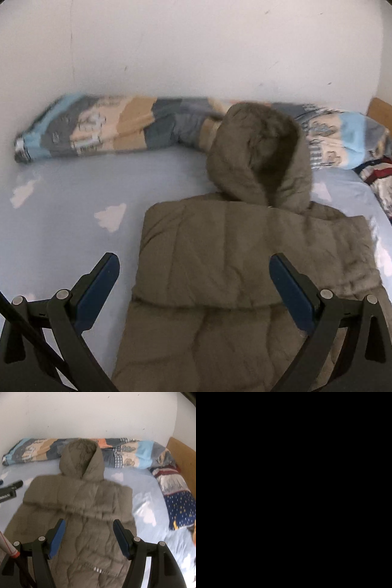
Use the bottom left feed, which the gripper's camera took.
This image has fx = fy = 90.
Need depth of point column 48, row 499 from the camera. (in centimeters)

31.3

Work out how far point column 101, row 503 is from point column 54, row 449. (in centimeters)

58.7

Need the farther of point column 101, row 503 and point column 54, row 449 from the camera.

point column 54, row 449

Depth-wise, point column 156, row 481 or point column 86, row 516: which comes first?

point column 86, row 516

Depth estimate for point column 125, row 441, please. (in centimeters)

67.6

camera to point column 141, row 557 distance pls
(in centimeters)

4.8

